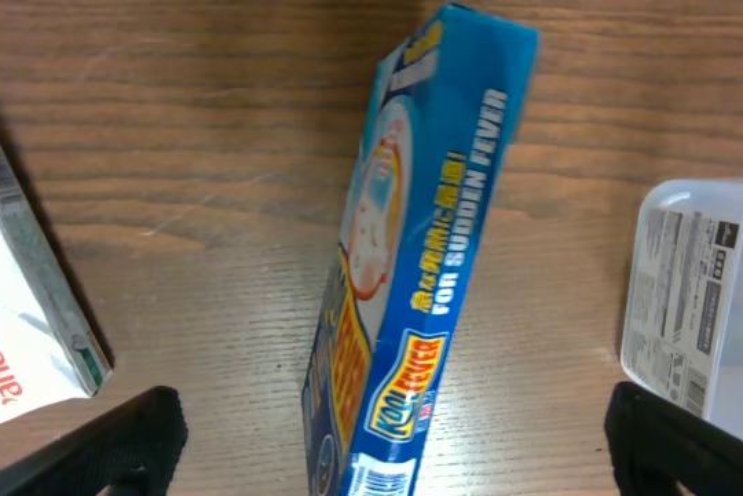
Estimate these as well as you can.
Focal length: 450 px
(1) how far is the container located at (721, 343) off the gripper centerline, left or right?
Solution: right by 13.9 centimetres
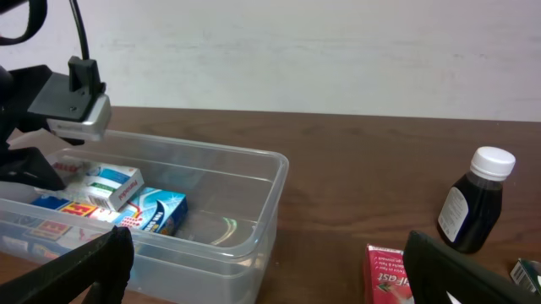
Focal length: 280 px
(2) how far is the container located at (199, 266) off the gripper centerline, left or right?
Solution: left by 4.8 centimetres
